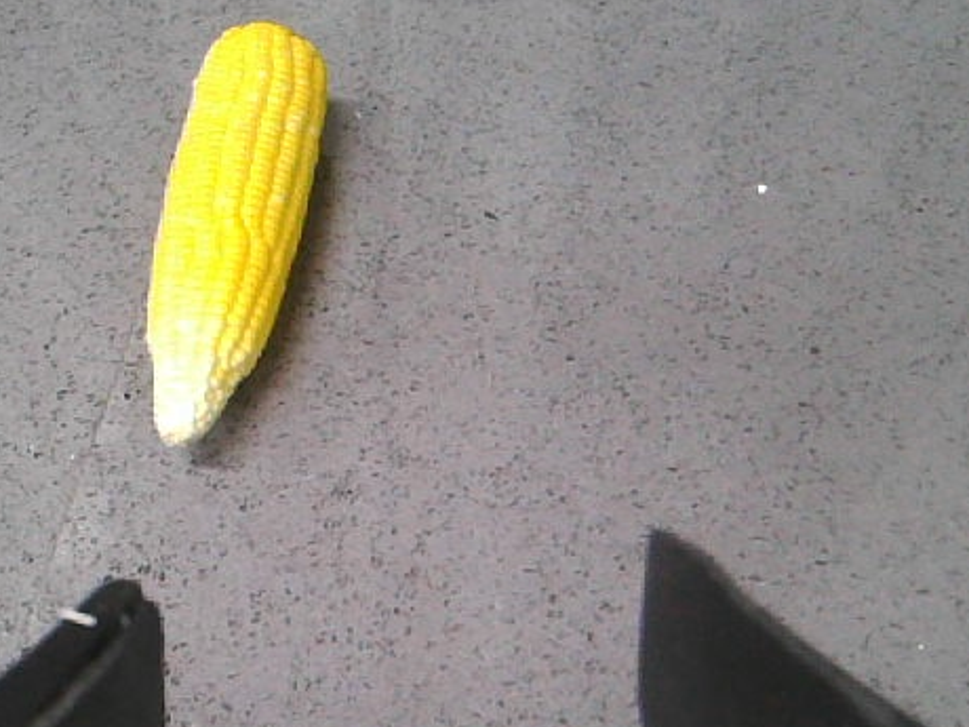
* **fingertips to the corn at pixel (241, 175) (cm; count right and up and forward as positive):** [-5.5, +0.7, +25.4]
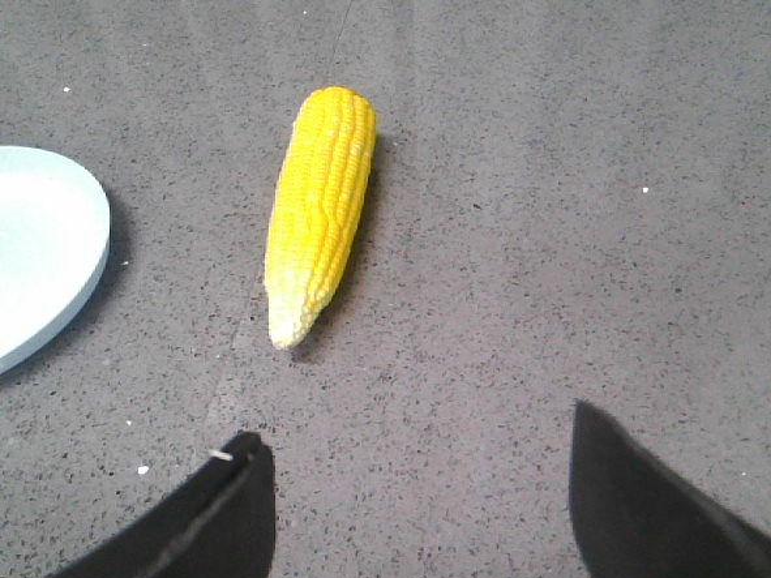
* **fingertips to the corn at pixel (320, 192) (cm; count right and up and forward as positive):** [-5.5, +0.2, +24.8]
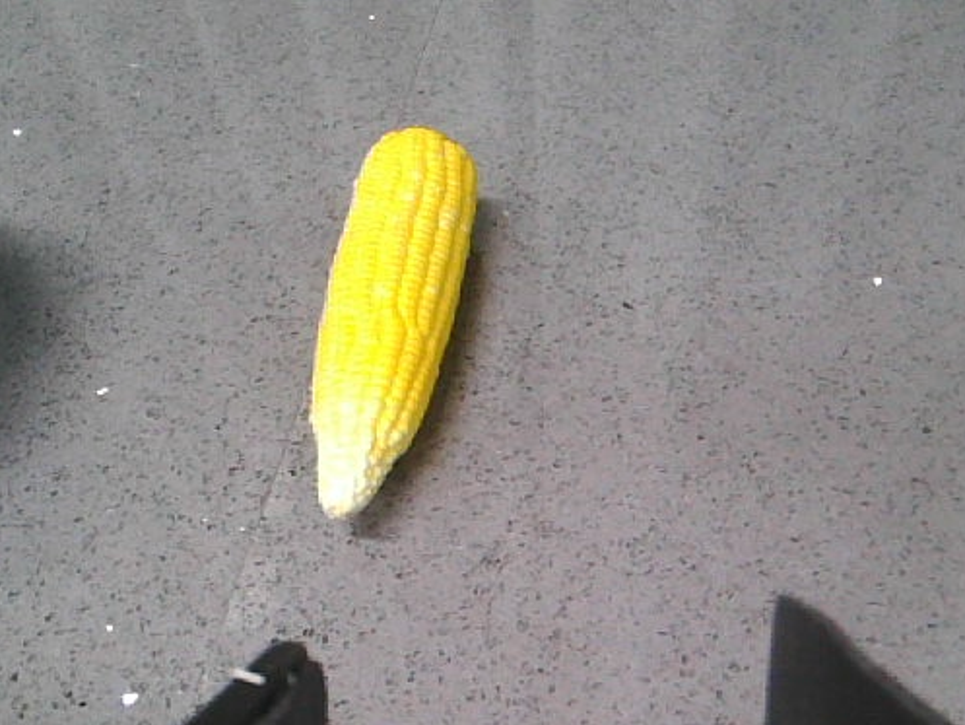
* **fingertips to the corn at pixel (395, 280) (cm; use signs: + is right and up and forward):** [-5.5, +0.3, +24.9]
